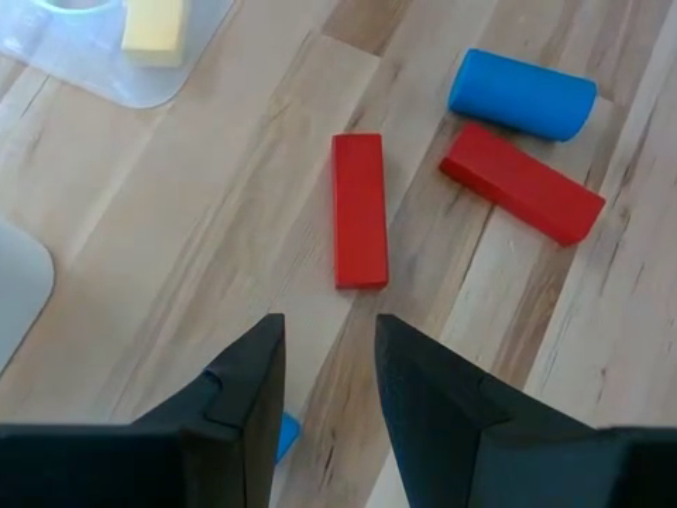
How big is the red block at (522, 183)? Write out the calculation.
True size: about 7.5 cm
Opposite edges: (455, 143), (591, 226)
Size in pixels = sqrt((591 - 455)^2 + (226 - 143)^2) = 159 px
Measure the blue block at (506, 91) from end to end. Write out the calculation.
True size: about 6.4 cm
Opposite edges: (456, 78), (588, 114)
Size in pixels = sqrt((588 - 456)^2 + (114 - 78)^2) = 137 px
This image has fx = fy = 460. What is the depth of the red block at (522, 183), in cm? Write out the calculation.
Depth = focal length * true size / size in pixels = 460 * 7.5 / 159 = 21.7 cm
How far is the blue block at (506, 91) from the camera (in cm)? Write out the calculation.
Depth = focal length * true size / size in pixels = 460 * 6.4 / 137 = 21.5 cm
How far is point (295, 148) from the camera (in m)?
0.244
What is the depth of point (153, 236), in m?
0.234
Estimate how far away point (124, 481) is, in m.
0.036
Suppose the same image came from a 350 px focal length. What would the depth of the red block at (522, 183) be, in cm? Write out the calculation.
Depth = focal length * true size / size in pixels = 350 * 7.5 / 159 = 16.5 cm
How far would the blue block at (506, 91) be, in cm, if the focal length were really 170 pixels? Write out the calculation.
Depth = focal length * true size / size in pixels = 170 * 6.4 / 137 = 7.9 cm
